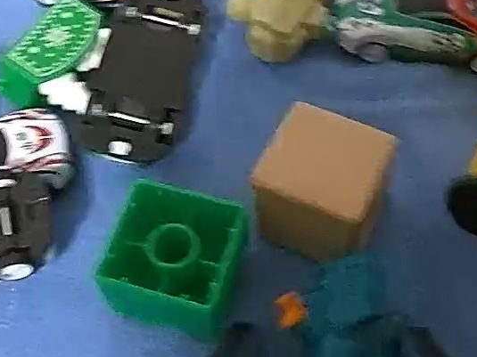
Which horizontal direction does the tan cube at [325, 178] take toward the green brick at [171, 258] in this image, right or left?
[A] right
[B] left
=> B
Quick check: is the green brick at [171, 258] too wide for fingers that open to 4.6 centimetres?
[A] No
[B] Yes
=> A
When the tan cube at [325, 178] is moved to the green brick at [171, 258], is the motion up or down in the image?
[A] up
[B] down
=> B
